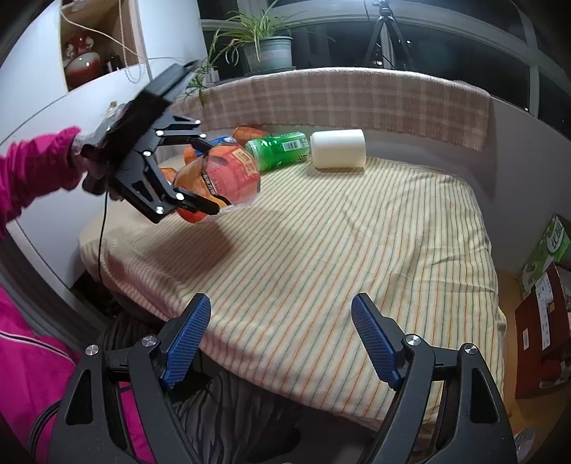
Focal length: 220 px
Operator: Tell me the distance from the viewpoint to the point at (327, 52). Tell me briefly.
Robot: The depth of the point at (327, 52) is 833 millimeters.
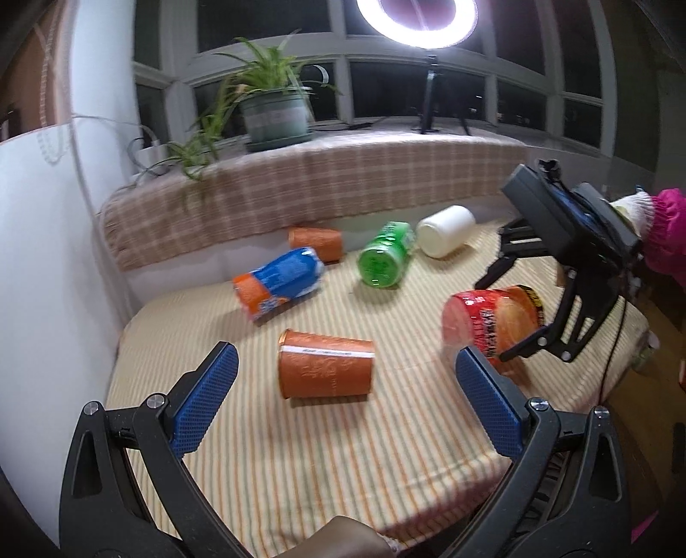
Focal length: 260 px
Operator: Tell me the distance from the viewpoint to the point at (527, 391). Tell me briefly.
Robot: The depth of the point at (527, 391) is 211 millimeters.
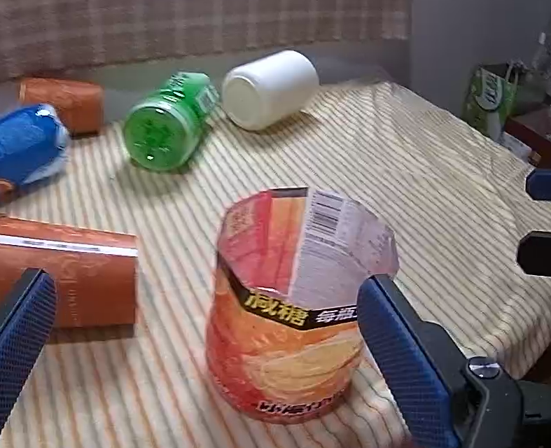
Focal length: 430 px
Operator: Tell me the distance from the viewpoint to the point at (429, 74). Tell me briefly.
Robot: The depth of the point at (429, 74) is 752 millimeters.
